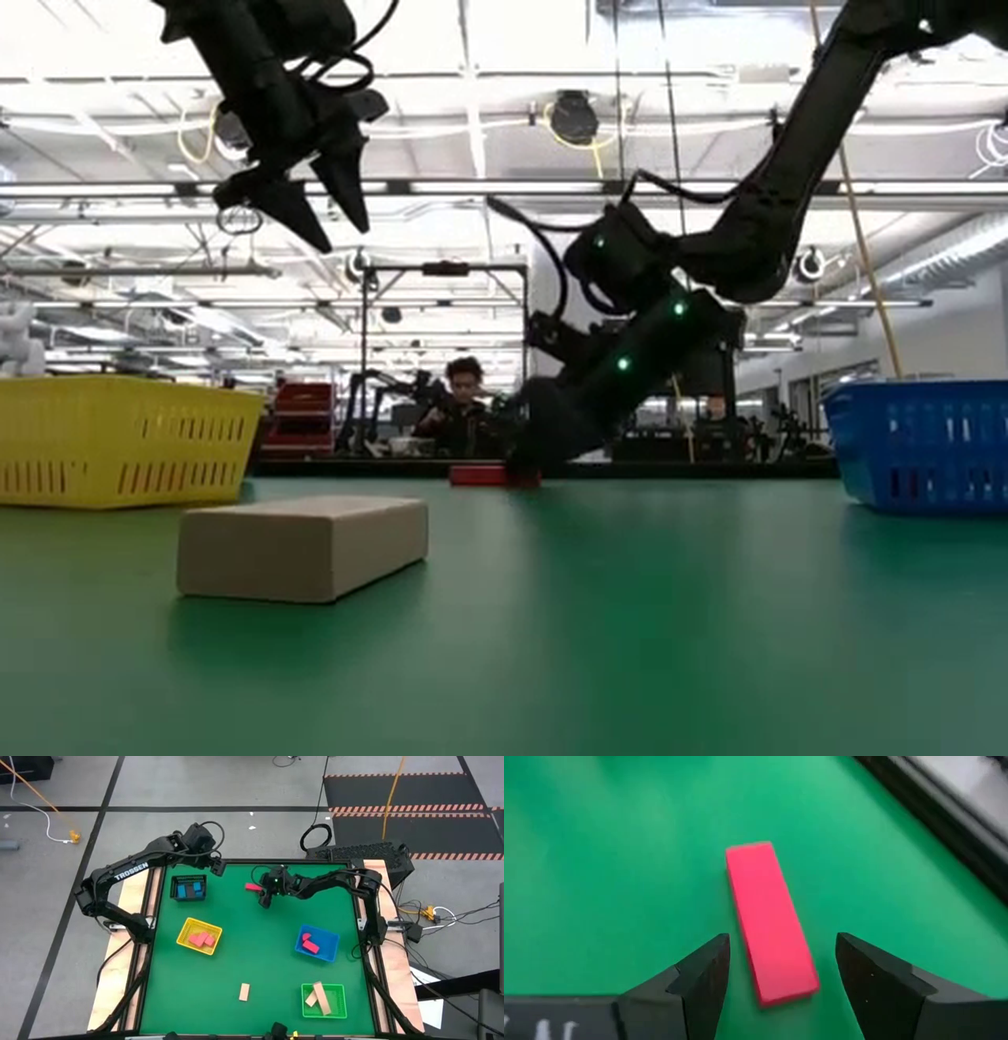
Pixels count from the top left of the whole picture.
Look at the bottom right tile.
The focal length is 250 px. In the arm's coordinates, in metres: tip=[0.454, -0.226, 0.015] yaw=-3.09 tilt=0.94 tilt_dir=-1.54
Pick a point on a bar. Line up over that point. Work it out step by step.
Bar: at (770, 920)
Where the gripper would land: (781, 943)
Gap right in the image ≈ -0.004 m
Gap up in the image ≈ 0.010 m
Image right, in the arm's axes = (cos(yaw), sin(yaw)) = (cos(-3.09), sin(-3.09)) = (-0.999, -0.052)
Image up, in the arm's axes = (-sin(yaw), cos(yaw)) = (0.052, -0.999)
Move = gap right * image right + gap up * image up = -0.004 * (-0.999, -0.052) + 0.010 * (0.052, -0.999) = (0.005, -0.010) m
New position = tip + move = (0.454, -0.226) + (0.005, -0.010) = (0.459, -0.236) m
Length of the move = sqrt(0.005^2 + (-0.010)^2) = 0.011 m
Lined up already (within 0.02 m)? 0.011 < 0.02, so yes
